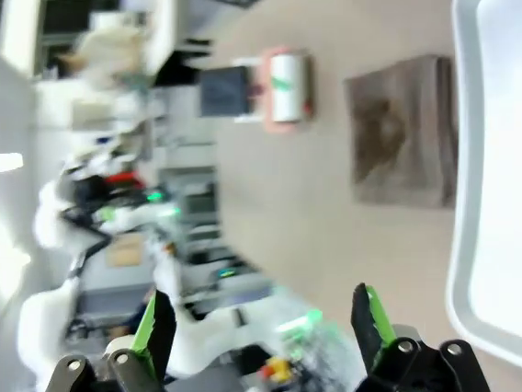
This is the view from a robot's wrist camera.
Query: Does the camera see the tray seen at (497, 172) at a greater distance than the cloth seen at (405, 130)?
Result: No
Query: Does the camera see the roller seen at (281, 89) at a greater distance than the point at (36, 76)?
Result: No
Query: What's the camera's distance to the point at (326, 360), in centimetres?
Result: 75.9
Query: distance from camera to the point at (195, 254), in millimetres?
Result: 2290
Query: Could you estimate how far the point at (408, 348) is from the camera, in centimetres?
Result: 8.9
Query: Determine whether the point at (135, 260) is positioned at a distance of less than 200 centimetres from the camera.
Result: No
